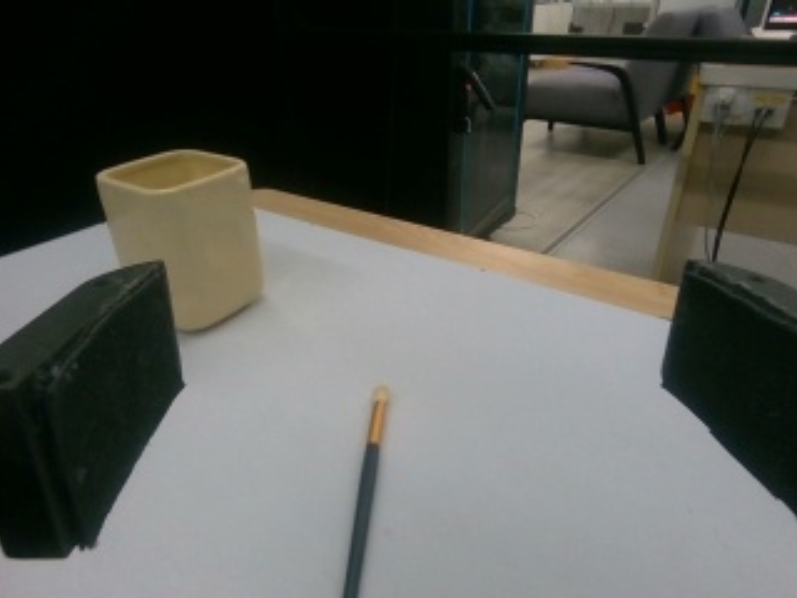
required jaw opening for the cup seen at (175,193): 10.0cm.
